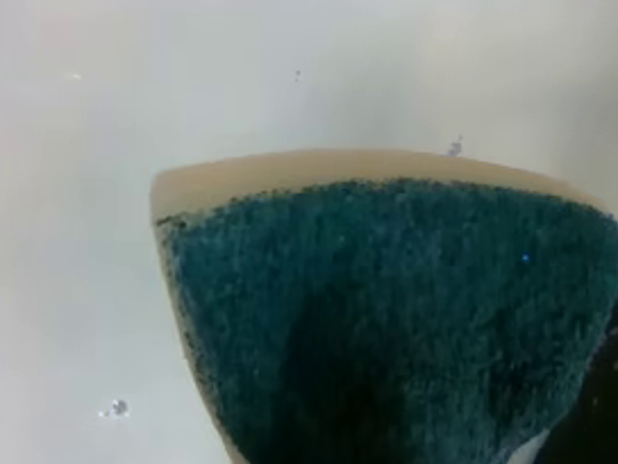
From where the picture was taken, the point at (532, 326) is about 8.7 cm away.
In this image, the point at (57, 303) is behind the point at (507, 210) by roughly 6.3 cm.
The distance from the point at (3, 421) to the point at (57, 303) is 2.6 cm.
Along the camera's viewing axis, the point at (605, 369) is 17.0 cm out.
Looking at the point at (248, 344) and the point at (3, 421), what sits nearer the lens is the point at (248, 344).
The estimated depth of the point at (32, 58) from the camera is 14.3 cm.
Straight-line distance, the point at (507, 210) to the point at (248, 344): 3.4 cm.
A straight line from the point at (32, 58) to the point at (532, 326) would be 10.4 cm long.
